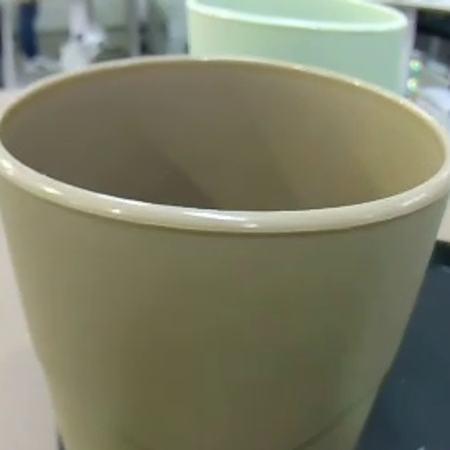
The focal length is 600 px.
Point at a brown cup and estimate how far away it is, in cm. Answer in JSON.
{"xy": [216, 342], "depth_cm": 8.1}
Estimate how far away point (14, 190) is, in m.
0.08
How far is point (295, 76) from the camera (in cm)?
13.4
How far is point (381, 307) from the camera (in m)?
0.09
